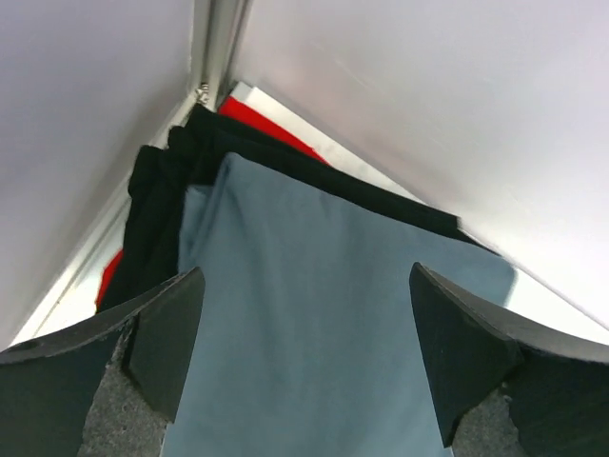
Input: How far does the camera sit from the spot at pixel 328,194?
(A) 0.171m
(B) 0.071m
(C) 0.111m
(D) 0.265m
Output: (D)
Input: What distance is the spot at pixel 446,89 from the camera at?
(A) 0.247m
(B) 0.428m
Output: (A)
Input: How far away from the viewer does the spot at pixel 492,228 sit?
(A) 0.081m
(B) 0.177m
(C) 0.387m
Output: (C)
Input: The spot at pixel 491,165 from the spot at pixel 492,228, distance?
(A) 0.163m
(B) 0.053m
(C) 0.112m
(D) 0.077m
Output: (C)
